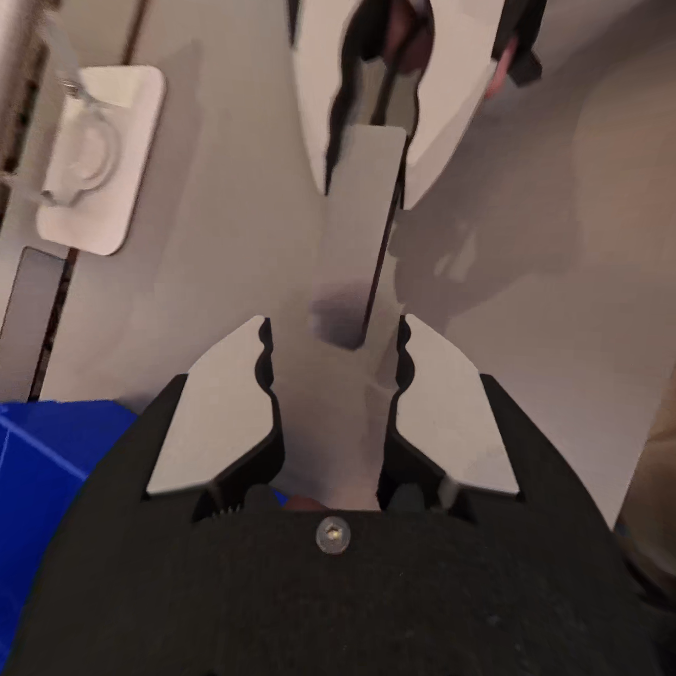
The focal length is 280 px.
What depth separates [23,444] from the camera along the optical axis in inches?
10.48

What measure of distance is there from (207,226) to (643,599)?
486 mm

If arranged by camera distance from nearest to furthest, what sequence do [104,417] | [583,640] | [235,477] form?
[583,640], [235,477], [104,417]

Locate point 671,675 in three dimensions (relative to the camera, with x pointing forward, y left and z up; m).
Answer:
(0.200, -0.235, -0.238)

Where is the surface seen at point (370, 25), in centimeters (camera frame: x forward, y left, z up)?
(12.2, -1.4, 13.5)

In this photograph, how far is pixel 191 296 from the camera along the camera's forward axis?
0.30 m

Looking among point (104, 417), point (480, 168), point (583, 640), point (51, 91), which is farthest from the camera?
point (51, 91)

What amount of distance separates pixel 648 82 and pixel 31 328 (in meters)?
0.67

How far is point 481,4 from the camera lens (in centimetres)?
9.5

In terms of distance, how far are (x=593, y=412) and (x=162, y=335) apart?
15.17 inches

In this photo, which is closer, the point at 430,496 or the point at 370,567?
the point at 370,567

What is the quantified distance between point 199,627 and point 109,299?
1.311 feet

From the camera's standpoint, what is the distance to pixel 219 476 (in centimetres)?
6.2

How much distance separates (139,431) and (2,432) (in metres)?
0.31

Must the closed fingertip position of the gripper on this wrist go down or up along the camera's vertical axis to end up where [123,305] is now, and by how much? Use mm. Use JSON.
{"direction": "up", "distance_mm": 28}

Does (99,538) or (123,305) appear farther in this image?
(123,305)

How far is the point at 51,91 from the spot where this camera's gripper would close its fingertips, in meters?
0.57

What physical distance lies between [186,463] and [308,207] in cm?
25.0

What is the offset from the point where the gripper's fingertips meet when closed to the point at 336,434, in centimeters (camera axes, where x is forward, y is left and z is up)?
(10.1, 0.0, -9.3)

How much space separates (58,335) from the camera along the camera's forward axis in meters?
0.36

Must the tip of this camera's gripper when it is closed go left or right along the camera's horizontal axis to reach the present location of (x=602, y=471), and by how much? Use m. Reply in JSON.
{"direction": "right", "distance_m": 0.176}

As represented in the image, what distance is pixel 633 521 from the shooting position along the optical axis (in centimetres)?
28.9

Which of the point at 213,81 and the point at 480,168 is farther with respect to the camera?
the point at 213,81

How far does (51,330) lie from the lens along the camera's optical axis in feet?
1.24

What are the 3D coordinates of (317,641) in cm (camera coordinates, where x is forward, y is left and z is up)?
(3.8, 0.3, -4.1)

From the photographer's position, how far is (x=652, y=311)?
0.18 m

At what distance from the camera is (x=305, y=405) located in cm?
25.4
